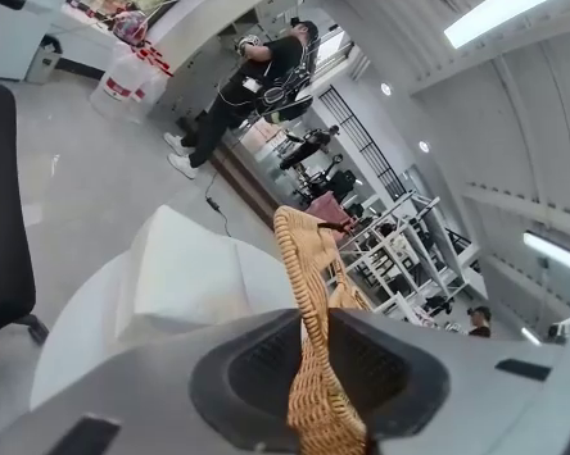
> Estimate depth: the point at x=370, y=49.
A. 3.4 feet
B. 6.3 feet
B. 6.3 feet
> What depth would a depth sensor at the camera report for the point at x=233, y=109?
A. 6.1 feet
B. 4.3 feet
C. 3.1 feet
B. 4.3 feet
> What's the camera's distance to the point at x=425, y=90?
A. 6.2 feet
B. 21.3 feet
C. 11.5 feet
A. 6.2 feet
> Say which is more distant from the camera: the point at x=208, y=86 or the point at x=301, y=58.
A. the point at x=301, y=58
B. the point at x=208, y=86
B. the point at x=208, y=86
> What distance is the point at x=456, y=108 from the camera at?
A. 1.1 feet
B. 2.5 feet
C. 11.6 feet
D. 5.3 feet
D. 5.3 feet
> distance camera the point at x=207, y=99
A. 3.7 feet
B. 11.0 feet
C. 6.4 feet
C. 6.4 feet
